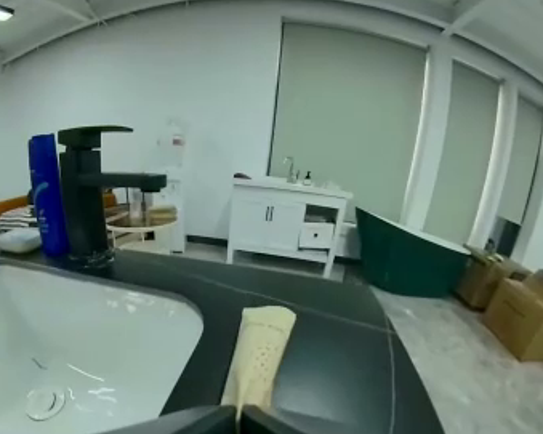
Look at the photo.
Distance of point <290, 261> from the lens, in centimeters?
about 254.2 cm
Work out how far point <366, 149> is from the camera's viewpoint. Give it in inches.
about 107.1 in
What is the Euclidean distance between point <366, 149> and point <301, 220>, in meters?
about 1.211 m
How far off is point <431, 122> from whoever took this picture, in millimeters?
about 2469 mm
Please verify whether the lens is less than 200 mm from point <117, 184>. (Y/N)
N
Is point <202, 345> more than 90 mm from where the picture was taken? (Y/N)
Y
